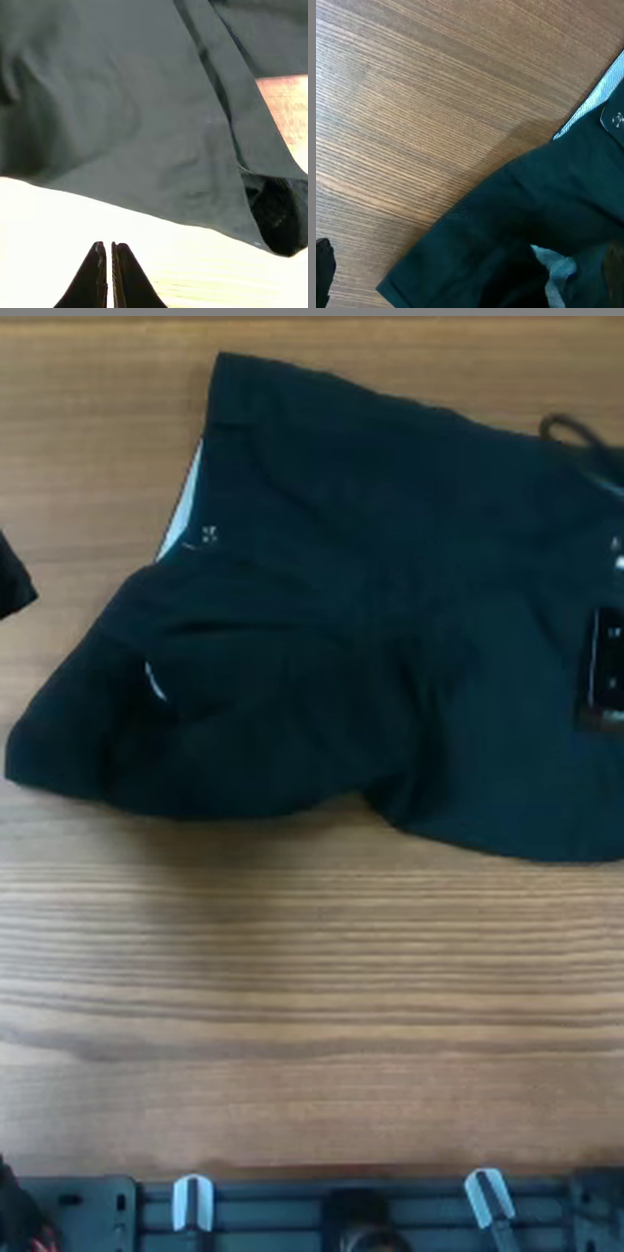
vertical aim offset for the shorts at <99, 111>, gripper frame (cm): up 0.8
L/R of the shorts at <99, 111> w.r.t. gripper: left
